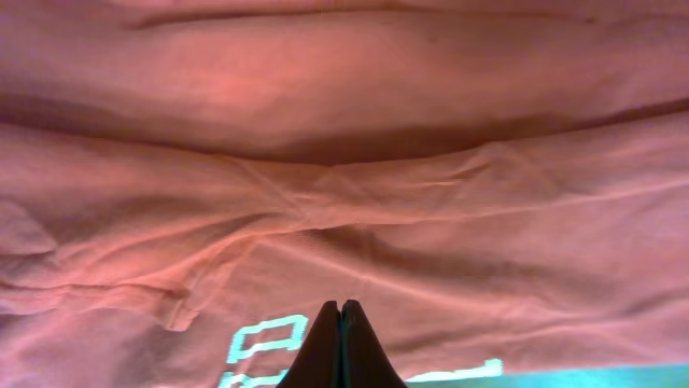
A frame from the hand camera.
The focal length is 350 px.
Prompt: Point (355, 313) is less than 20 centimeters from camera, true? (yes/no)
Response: Yes

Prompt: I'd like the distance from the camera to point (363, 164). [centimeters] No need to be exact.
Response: About 16 centimeters from the camera.

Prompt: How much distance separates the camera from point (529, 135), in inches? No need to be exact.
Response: 6 inches.

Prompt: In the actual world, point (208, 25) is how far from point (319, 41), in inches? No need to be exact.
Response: Around 2 inches, point to point.

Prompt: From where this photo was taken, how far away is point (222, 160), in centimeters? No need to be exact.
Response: Point (222, 160) sits about 16 centimeters away.

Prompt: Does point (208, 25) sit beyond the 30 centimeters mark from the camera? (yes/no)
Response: No

